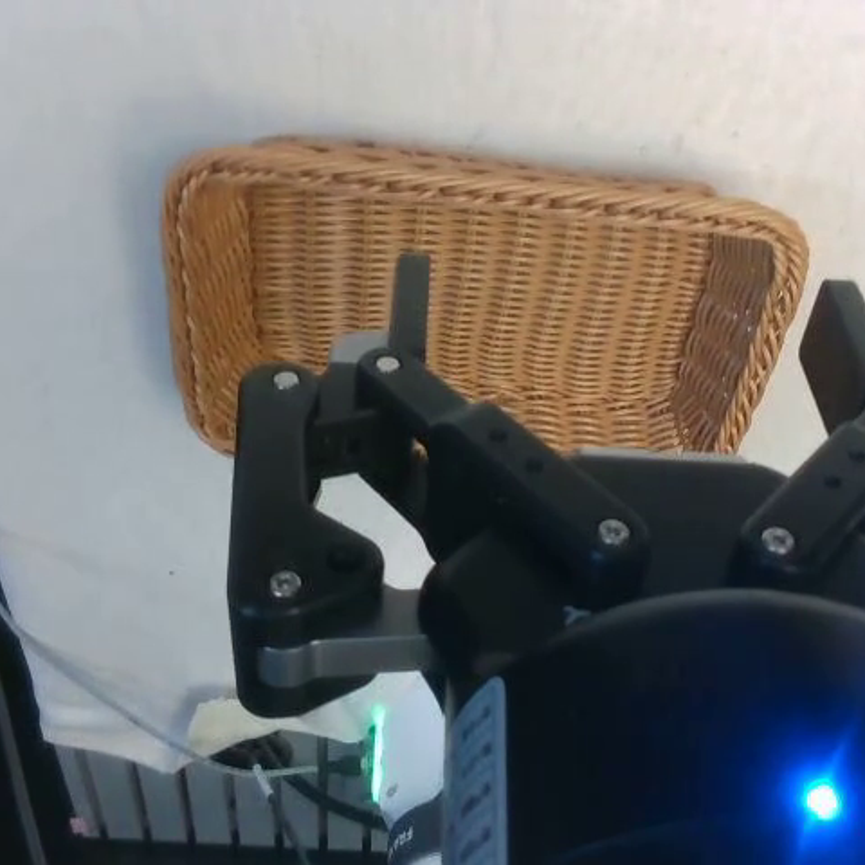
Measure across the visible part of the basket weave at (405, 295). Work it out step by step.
True span ≈ 29.7 cm
Edge pixels: (170, 295), (799, 295)
Span in pixels = 799 - 170 = 629 px
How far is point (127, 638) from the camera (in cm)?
80.6
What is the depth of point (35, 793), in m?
0.958
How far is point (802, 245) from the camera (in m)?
0.499
